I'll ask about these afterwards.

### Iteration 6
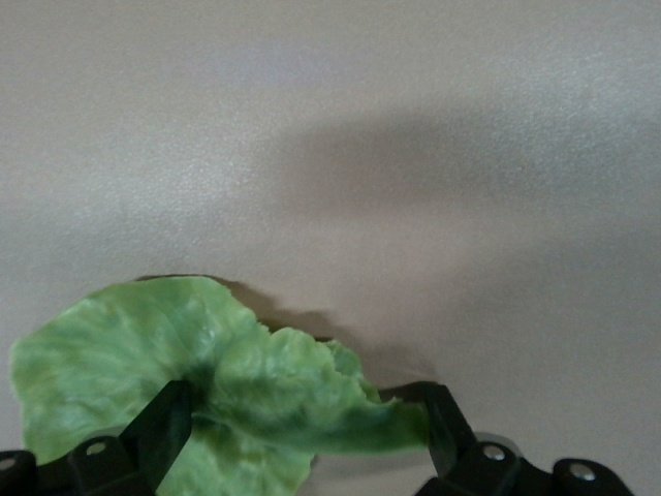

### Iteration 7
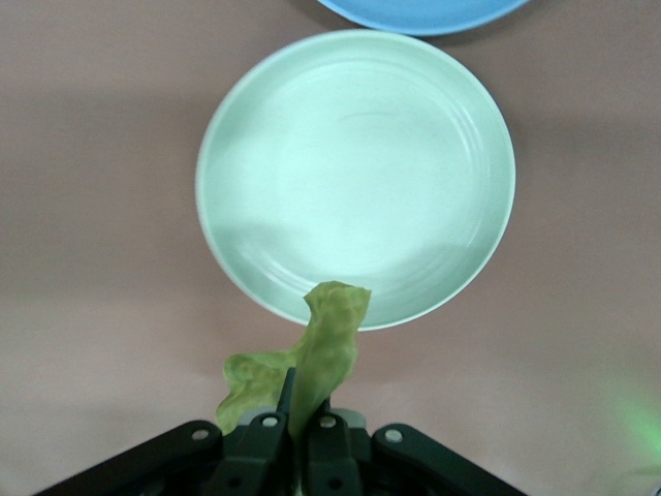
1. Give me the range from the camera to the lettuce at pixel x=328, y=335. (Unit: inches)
5.7
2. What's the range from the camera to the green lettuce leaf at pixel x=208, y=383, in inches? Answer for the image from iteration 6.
5.4
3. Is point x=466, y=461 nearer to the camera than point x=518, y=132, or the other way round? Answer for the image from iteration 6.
point x=466, y=461
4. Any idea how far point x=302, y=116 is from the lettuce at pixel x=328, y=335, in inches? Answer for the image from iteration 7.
6.0
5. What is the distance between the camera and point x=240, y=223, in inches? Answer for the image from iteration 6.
5.4
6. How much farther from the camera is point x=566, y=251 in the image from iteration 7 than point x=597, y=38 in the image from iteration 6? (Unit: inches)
7.0
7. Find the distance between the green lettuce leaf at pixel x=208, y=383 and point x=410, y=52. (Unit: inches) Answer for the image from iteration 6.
5.0
